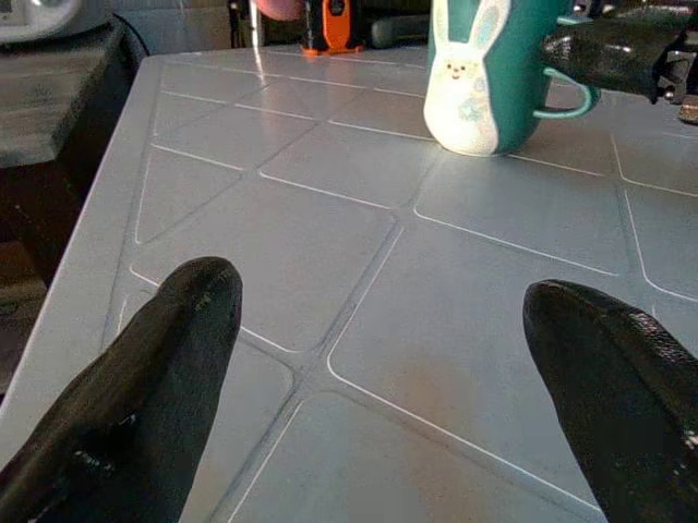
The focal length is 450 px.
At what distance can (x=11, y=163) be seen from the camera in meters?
0.32

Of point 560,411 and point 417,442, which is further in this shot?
point 417,442

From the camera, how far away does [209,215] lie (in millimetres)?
222

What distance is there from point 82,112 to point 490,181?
0.39m

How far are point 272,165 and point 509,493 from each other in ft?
0.72

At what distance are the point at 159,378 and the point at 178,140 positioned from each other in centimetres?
29.1

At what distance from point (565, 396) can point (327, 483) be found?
0.06 m

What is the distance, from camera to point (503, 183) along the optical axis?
250mm

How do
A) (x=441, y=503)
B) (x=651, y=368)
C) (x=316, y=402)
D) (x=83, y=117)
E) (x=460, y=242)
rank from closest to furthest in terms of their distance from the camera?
1. (x=651, y=368)
2. (x=441, y=503)
3. (x=316, y=402)
4. (x=460, y=242)
5. (x=83, y=117)

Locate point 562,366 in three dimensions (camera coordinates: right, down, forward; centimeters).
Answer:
(4.1, 2.1, 8.4)

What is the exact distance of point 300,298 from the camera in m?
0.17

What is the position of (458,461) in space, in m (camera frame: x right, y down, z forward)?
(0.029, 0.055, 0.118)

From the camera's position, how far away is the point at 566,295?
3.39 inches

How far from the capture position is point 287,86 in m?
0.43

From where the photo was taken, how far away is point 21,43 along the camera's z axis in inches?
23.36

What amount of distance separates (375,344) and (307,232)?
7.6cm

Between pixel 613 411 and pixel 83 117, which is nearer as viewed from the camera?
pixel 613 411

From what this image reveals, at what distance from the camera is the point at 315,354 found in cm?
14.8

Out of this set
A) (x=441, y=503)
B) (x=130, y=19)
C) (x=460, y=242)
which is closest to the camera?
(x=441, y=503)

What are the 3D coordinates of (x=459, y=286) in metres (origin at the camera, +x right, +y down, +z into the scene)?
(0.043, 0.011, 0.176)

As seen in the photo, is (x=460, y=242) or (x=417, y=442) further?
(x=460, y=242)

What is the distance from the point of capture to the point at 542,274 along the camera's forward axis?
18.3 centimetres

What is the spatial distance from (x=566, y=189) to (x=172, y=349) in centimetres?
23.7
